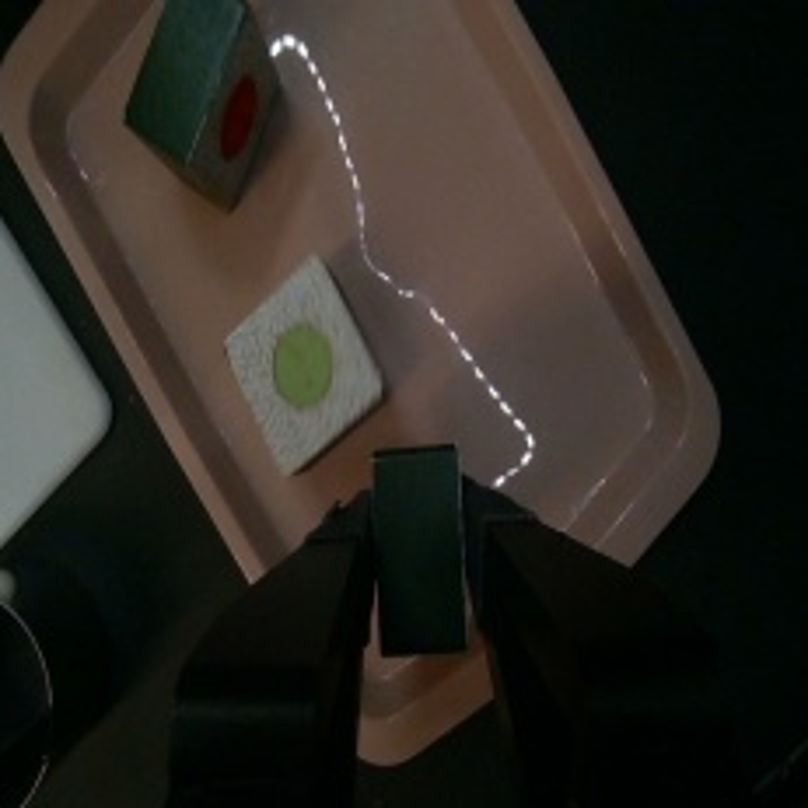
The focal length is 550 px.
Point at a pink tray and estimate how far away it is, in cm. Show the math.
Location: (484, 194)
Opposite edges: (139, 383), (590, 151)
Apparent size = √((590 - 139)² + (383 - 151)²) = 507 px
True size ≈ 15.2 cm
Distance = focal length × true size / apparent size = 550 × 15.2 / 507 = 16.5 cm
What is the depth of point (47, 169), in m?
0.17
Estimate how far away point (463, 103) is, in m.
0.18
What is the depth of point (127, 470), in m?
0.18
